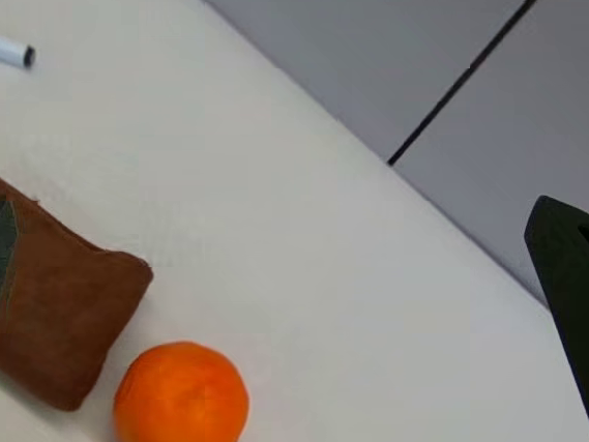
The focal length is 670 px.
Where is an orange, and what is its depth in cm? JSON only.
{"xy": [179, 404], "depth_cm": 35.6}
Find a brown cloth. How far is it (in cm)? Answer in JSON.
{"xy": [78, 285], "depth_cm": 40.3}
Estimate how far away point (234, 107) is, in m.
0.554
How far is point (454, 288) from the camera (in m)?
0.519
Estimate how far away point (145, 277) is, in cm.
42.1
